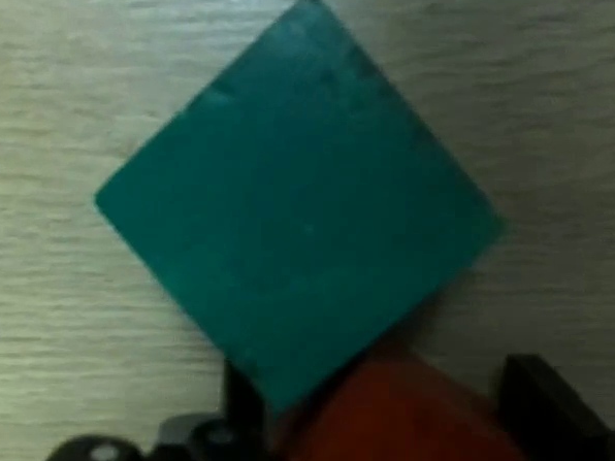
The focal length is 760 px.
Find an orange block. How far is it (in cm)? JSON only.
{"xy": [405, 450], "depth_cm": 14.2}
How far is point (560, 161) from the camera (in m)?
0.17
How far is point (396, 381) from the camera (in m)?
0.14
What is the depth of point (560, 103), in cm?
16.4
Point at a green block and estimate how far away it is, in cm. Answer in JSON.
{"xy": [299, 212], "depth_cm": 12.0}
